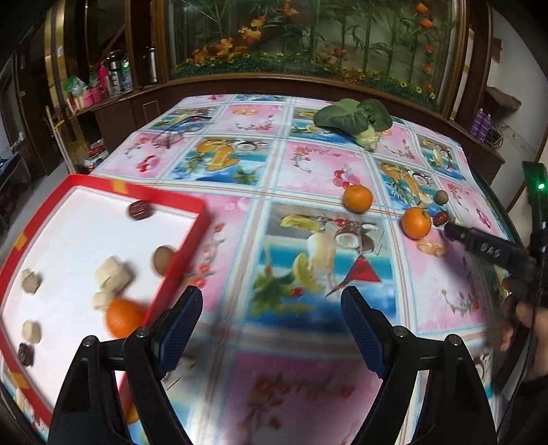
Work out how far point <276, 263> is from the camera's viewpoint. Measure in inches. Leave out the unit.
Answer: 6.9
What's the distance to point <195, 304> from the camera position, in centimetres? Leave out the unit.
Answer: 10.0
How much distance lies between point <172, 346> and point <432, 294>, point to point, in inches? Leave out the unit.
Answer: 8.3
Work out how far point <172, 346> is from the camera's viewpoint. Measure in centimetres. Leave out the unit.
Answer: 7.1
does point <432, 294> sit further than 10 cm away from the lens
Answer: yes
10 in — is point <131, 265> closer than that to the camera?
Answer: yes
